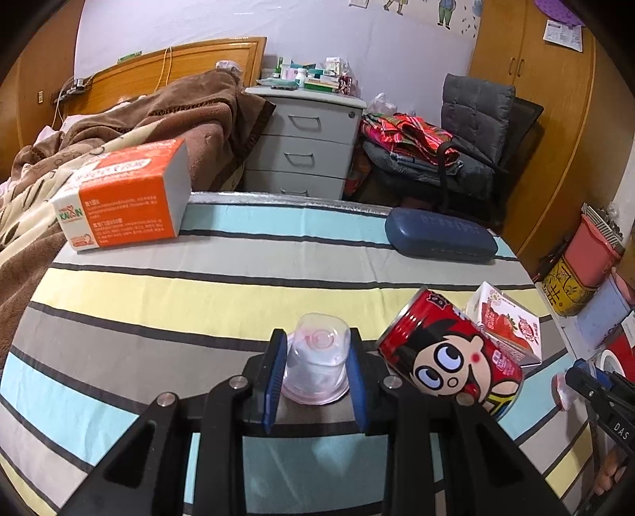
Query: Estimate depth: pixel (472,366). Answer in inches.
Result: Pixel (472,366) sits about 3.7 inches away.
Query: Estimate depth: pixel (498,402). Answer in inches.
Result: 3.2 inches.
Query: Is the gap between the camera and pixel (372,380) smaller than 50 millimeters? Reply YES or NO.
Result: NO
